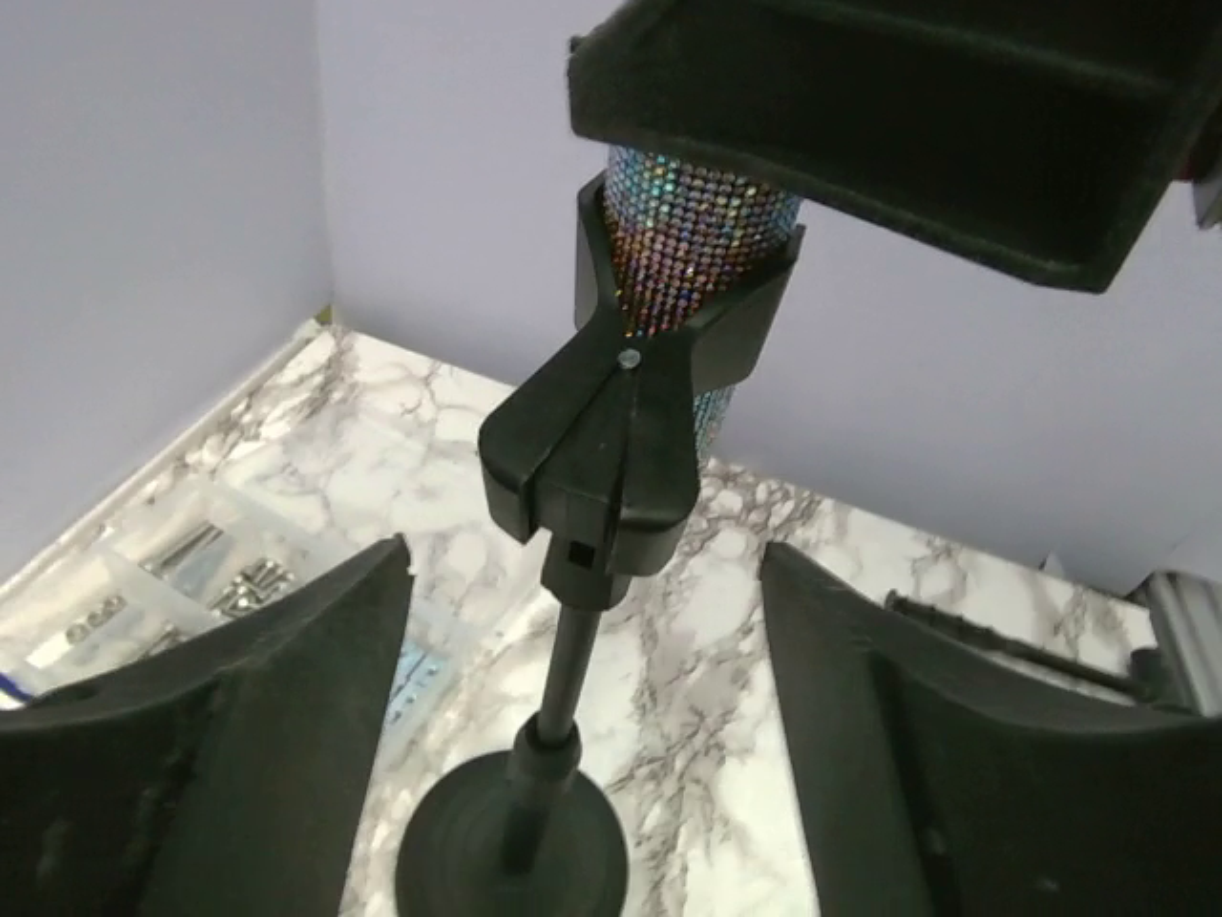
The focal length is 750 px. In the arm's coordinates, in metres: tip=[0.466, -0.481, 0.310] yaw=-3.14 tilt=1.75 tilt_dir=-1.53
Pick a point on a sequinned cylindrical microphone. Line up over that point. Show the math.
Sequinned cylindrical microphone: pixel (690, 224)
Going straight down, the gripper lands at: (584, 562)
Error right in the image ≈ 0.009 m
Error up in the image ≈ 0.027 m
Image right, in the arm's axes = (cos(yaw), sin(yaw)) = (cos(-3.14), sin(-3.14)) = (-1.000, -0.002)
Image up, in the arm's axes = (-sin(yaw), cos(yaw)) = (0.002, -1.000)
Move = error right × image right + error up × image up = 0.009 × (-1.000, -0.002) + 0.027 × (0.002, -1.000) = (-0.009, -0.027) m
New position = tip + move = (0.466, -0.481) + (-0.009, -0.027) = (0.457, -0.508) m
Distance to move = √((-0.009)² + (-0.027)²) = 0.028 m
Already lined up (within 0.02 m)? 0.028 ≥ 0.02, so no
